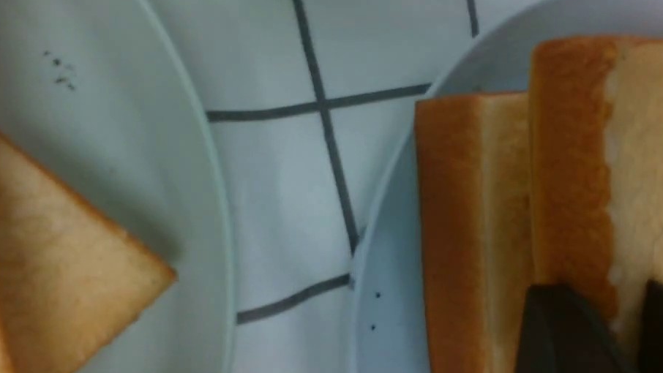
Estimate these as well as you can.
> Tell me how far into the scene point <86, 300> sits, measured from the camera. Report lengths in centimeters.
10.5
> So how far away from us is point <195, 116> in this picture? Report lengths in centimeters.
12.3
> Report the point-to-point distance between point <287, 1> and point <294, 260>. Report lengths in centimeters.
6.0
> How far is point <352, 128> from me, looking through this camera? Report lengths in centimeters.
15.7
> distance from point <86, 300> to point <195, 116>? Report lengths in centimeters.
3.8
> camera distance: point <499, 207> less than point <287, 1>? Reply YES or NO.
YES
